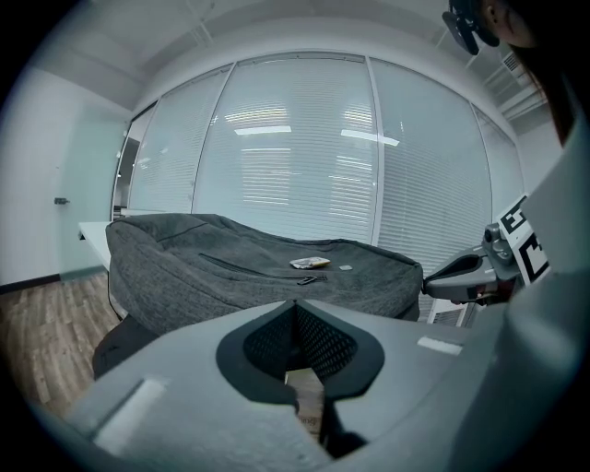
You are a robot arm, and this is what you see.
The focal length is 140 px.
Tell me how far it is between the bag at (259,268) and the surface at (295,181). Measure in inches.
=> 25
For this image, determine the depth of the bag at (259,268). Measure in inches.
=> 7
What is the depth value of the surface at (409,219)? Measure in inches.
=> 25
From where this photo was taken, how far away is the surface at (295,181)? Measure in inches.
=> 28
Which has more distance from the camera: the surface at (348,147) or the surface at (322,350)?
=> surface at (348,147)
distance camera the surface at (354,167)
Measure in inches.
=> 26
